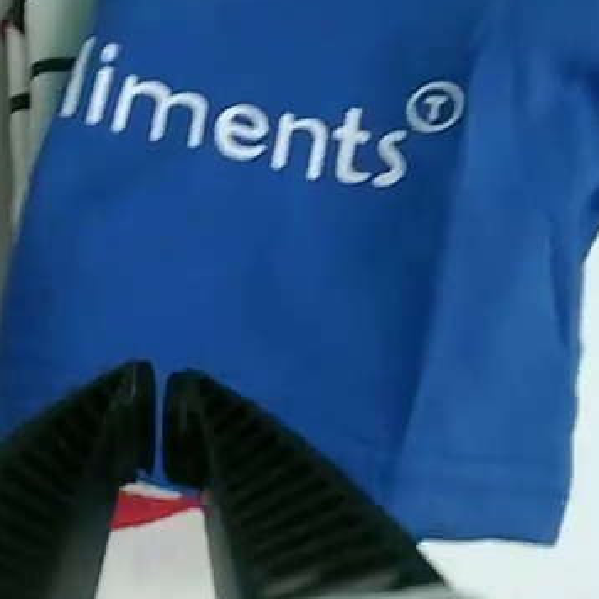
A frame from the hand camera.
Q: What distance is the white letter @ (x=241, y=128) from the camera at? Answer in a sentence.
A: The depth of the white letter @ (x=241, y=128) is 193 mm.
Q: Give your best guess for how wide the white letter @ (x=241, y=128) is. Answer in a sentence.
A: In reality, the white letter @ (x=241, y=128) is 14 mm wide.
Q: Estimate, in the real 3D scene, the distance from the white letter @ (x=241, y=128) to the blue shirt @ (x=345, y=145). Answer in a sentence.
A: The straight-line distance between the white letter @ (x=241, y=128) and the blue shirt @ (x=345, y=145) is 28 mm.
